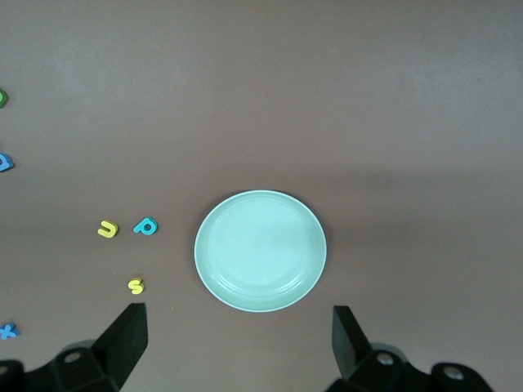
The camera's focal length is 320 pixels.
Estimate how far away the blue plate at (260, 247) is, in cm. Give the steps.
True size ≈ 19.7 cm
Edge pixels: (194, 251), (326, 251)
Size in the image = 326 − 194 = 132 px
Distance = focal length × true size ÷ size in the image = 320 × 19.7 ÷ 132 = 47.8 cm
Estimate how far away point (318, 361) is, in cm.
55.4
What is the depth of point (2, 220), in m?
0.474
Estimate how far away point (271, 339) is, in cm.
54.0
